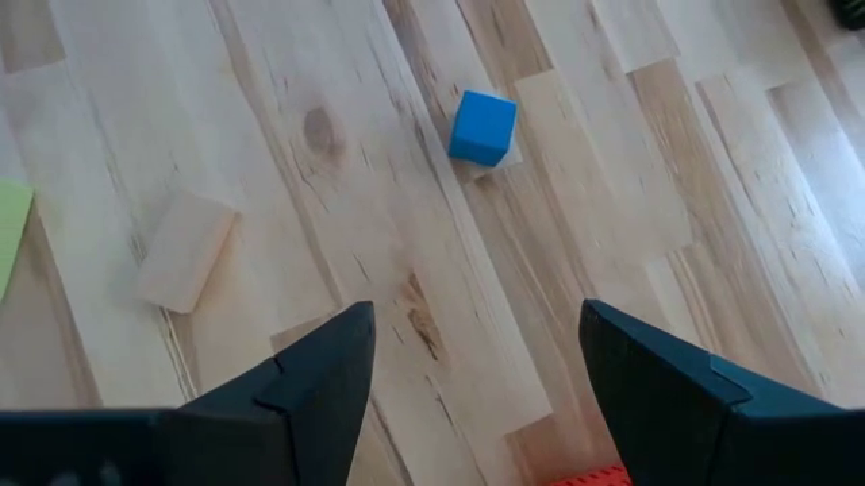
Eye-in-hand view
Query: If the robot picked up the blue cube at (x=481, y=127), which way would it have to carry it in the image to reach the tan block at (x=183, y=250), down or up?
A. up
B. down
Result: B.
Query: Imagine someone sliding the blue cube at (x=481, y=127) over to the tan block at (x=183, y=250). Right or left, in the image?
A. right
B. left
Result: B.
